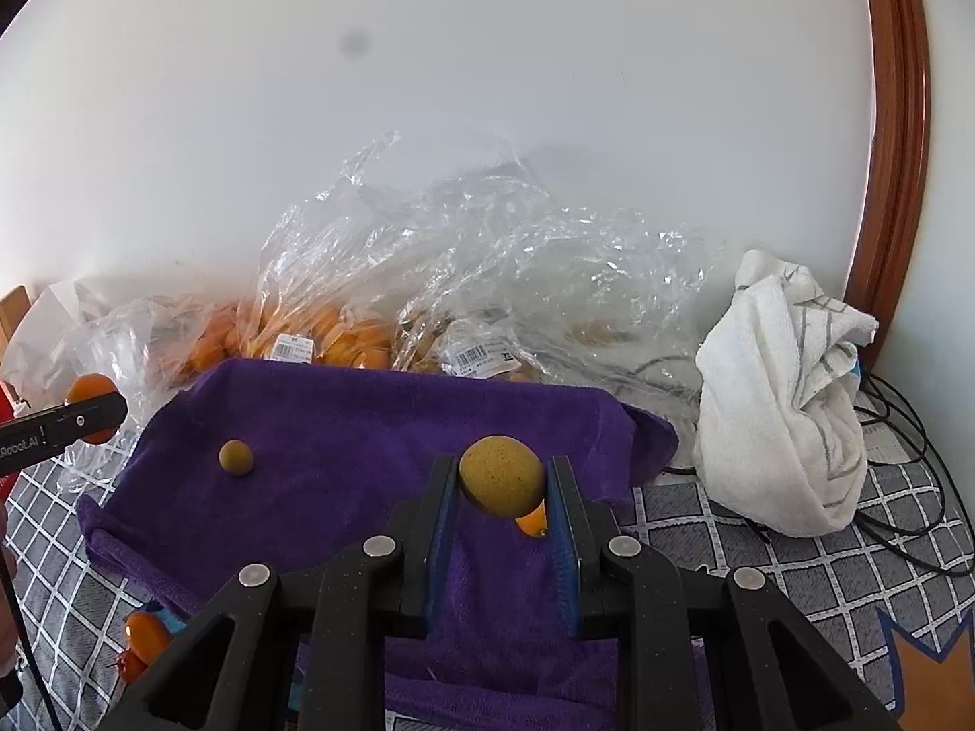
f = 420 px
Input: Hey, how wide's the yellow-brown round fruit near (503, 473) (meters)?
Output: 0.022 m
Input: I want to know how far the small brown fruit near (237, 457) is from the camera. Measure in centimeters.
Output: 24.4 cm
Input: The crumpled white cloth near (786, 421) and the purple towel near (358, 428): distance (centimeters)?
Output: 28.9 cm
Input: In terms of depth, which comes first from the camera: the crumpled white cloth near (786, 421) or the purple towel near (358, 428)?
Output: the crumpled white cloth
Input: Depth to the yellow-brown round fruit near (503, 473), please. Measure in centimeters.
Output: 11.0 cm
